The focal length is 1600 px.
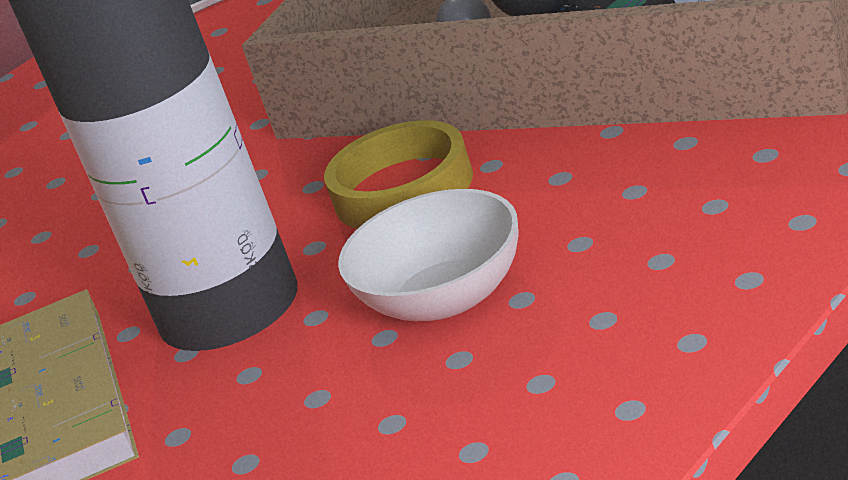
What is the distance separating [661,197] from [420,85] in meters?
0.205

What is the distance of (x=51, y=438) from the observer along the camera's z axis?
2.799ft

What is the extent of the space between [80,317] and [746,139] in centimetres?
41.1

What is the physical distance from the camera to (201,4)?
1.379 m

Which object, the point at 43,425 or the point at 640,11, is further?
the point at 640,11

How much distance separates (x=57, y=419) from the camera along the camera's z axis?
2.844 feet

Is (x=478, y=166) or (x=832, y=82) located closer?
(x=832, y=82)

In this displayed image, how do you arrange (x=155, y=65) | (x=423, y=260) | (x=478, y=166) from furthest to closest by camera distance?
(x=478, y=166) > (x=423, y=260) > (x=155, y=65)

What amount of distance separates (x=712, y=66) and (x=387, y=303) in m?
0.260

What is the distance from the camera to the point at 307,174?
3.509 ft

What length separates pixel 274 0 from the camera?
1.354 m

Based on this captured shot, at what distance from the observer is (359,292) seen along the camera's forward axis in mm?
860

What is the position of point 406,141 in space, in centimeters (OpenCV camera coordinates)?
(-1.1, -6.4, 103.9)

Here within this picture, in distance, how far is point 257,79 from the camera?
110.2cm

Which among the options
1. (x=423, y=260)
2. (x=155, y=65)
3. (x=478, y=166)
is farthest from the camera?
(x=478, y=166)

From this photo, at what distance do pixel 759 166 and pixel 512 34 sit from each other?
0.181 metres

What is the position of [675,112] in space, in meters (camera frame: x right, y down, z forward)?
(0.156, -0.079, 0.987)

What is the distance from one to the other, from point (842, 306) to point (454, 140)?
292 millimetres

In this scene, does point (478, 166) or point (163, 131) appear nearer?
point (163, 131)

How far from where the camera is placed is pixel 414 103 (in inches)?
41.80

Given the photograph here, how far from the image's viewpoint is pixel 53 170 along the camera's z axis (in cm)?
118.9

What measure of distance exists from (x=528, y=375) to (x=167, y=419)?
0.670ft

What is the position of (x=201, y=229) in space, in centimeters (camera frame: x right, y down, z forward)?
(-12.3, -0.6, 88.1)
